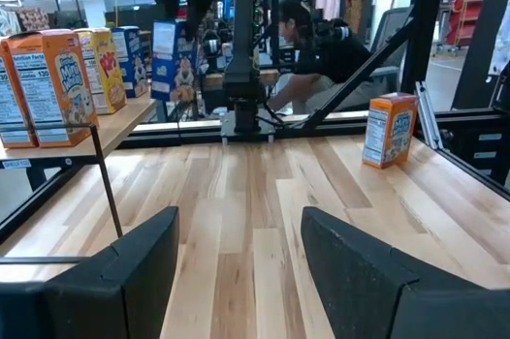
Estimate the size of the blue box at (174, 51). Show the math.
Physical size: about 11.9 cm
Edges: (174, 101), (175, 21)
Size in pixels = sqrt((175 - 174)^2 + (101 - 21)^2) = 80 px
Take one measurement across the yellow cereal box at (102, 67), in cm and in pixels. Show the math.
Physical size: about 12.2 cm
Edges: (93, 28), (113, 112)
Size in pixels = sqrt((113 - 93)^2 + (112 - 28)^2) = 86 px
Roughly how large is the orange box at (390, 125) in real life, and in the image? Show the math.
Physical size: about 12.9 cm
Edges: (385, 167), (395, 93)
Size in pixels = sqrt((395 - 385)^2 + (167 - 93)^2) = 75 px
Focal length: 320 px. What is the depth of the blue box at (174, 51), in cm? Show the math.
Depth = focal length * physical size / size in pixels = 320 * 11.9 / 80 = 47.6 cm
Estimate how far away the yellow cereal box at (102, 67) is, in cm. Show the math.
Depth = focal length * physical size / size in pixels = 320 * 12.2 / 86 = 45.4 cm
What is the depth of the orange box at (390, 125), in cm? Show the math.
Depth = focal length * physical size / size in pixels = 320 * 12.9 / 75 = 55.0 cm
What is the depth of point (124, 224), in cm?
47.4
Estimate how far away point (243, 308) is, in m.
0.316
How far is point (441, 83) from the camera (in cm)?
351.4
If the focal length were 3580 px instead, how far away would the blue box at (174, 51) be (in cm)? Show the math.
Depth = focal length * physical size / size in pixels = 3580 * 11.9 / 80 = 532.5 cm
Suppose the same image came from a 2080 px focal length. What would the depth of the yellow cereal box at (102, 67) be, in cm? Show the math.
Depth = focal length * physical size / size in pixels = 2080 * 12.2 / 86 = 295.1 cm
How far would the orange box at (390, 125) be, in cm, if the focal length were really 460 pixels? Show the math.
Depth = focal length * physical size / size in pixels = 460 * 12.9 / 75 = 79.1 cm
